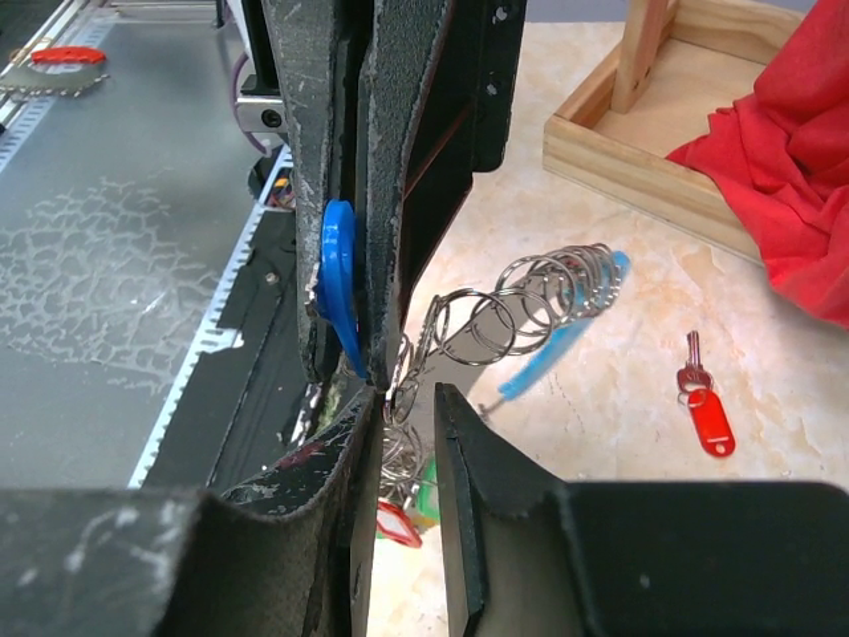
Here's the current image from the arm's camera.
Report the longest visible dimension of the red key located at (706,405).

Approx. 5 cm

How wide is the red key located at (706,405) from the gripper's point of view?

Approx. 2 cm

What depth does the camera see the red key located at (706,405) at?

Approx. 36 cm

